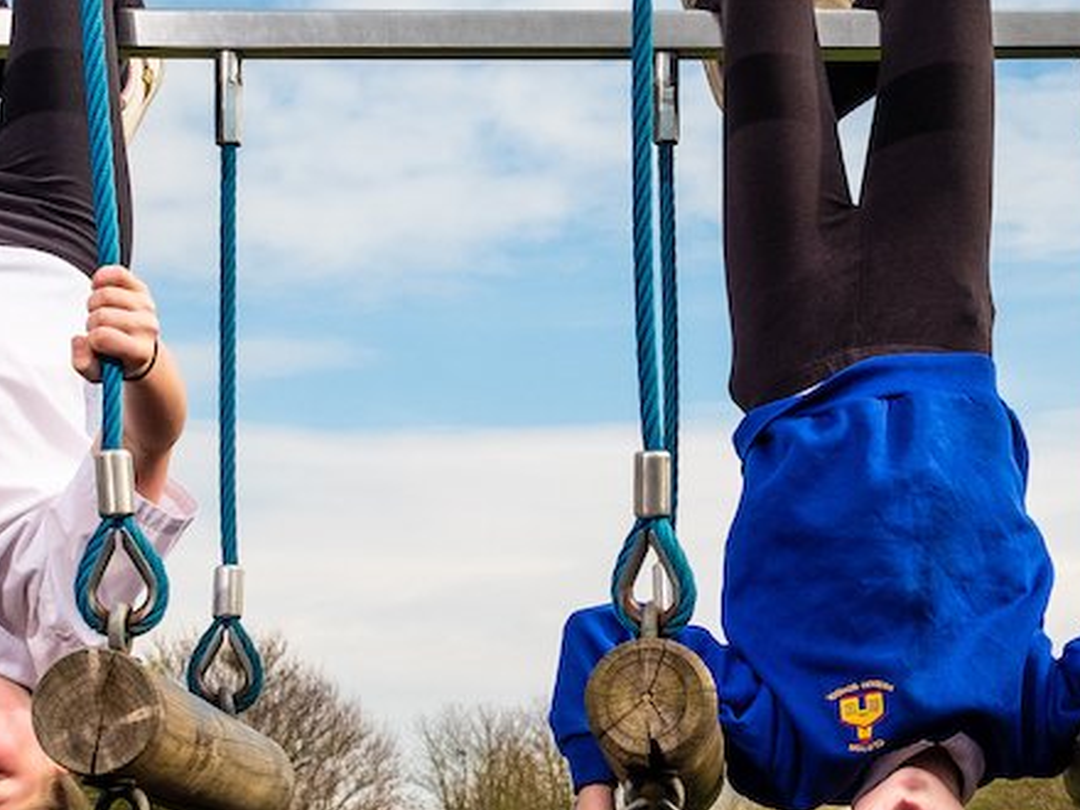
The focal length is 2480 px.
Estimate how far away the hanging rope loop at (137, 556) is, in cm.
403.9
